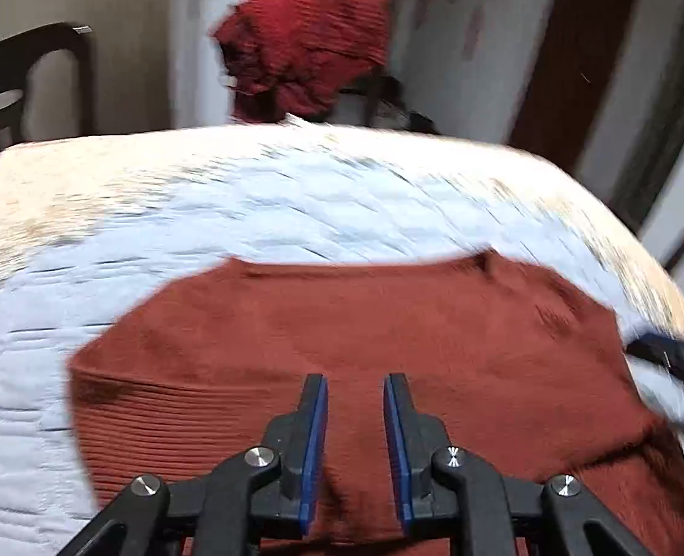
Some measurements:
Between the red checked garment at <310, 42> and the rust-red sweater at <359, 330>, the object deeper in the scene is the red checked garment.
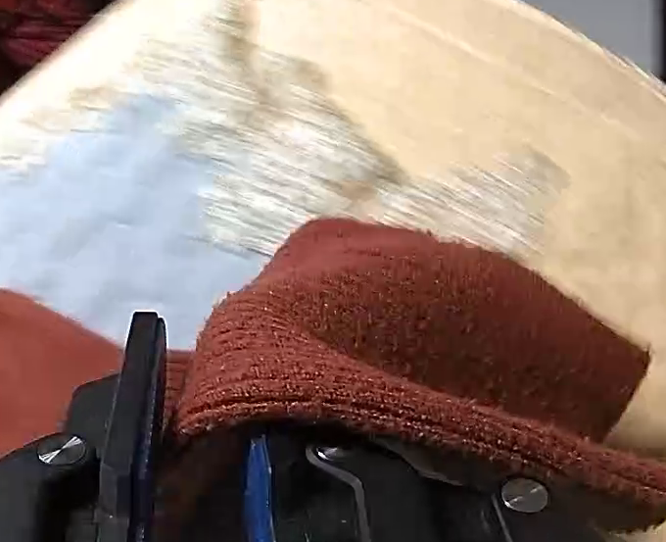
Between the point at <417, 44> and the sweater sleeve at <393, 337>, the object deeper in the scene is the point at <417, 44>.
